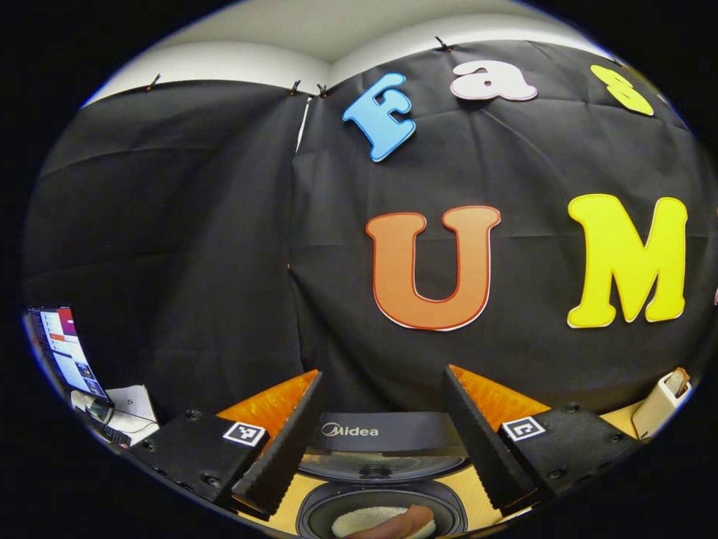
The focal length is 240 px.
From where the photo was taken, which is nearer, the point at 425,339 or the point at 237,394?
the point at 425,339

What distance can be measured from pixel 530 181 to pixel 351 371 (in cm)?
69.6

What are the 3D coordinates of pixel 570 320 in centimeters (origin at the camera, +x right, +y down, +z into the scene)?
(38.2, 10.8, 29.5)

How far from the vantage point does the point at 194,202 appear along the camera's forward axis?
1.813 feet

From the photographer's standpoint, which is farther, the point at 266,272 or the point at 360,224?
the point at 266,272

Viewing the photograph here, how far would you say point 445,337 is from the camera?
447mm

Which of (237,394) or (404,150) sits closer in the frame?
(404,150)

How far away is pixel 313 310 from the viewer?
670 millimetres

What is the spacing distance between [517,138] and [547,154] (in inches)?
2.94

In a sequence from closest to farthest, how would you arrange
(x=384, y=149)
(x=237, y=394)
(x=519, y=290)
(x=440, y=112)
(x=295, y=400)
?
(x=295, y=400)
(x=519, y=290)
(x=440, y=112)
(x=384, y=149)
(x=237, y=394)

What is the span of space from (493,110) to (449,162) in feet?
0.634

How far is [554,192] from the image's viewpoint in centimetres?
30.0

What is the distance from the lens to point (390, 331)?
518 mm

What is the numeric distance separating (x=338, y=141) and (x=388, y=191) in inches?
11.39

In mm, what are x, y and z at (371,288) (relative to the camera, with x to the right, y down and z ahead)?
(29, 51, 554)

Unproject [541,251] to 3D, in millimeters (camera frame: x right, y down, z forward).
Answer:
(326, -38, 334)

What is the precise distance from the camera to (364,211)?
58.6cm

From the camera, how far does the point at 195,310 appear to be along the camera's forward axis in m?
0.575

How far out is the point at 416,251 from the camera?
0.498 meters

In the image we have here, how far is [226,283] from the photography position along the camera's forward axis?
621 mm

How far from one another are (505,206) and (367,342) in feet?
1.512

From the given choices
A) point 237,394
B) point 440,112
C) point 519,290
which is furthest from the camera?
point 237,394

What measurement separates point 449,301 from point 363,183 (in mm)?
401
